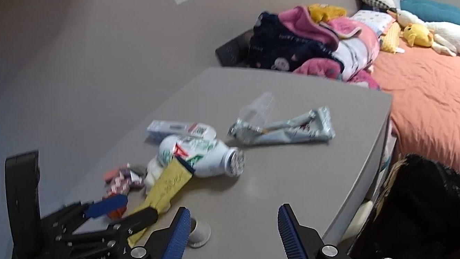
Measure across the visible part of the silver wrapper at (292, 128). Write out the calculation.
Physical size ~ 13.1 cm
Edges: (234, 137), (331, 123)
Size in the image = sqrt((331 - 234)**2 + (137 - 123)**2) = 98 px
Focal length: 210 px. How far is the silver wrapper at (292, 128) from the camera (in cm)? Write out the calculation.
Depth = focal length * physical size / size in the image = 210 * 13.1 / 98 = 28.1 cm
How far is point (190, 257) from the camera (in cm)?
21.5
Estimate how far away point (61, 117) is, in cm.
36.4
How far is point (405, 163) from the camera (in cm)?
27.1
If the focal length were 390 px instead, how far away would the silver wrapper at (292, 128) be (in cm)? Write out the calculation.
Depth = focal length * physical size / size in the image = 390 * 13.1 / 98 = 52.1 cm
